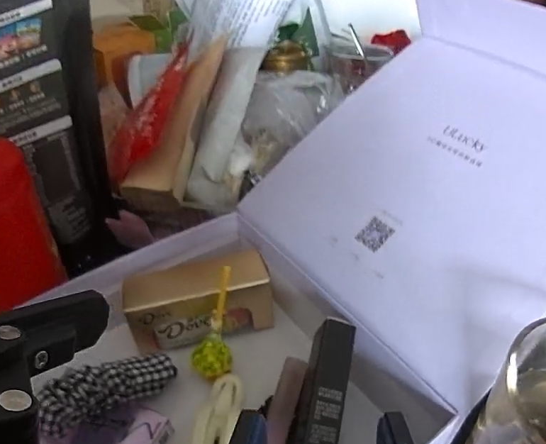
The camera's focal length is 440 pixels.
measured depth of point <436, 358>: 20.3cm.
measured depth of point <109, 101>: 47.4cm.
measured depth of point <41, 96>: 30.8cm.
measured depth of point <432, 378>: 20.0cm.
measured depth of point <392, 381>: 22.5cm.
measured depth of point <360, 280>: 24.9cm.
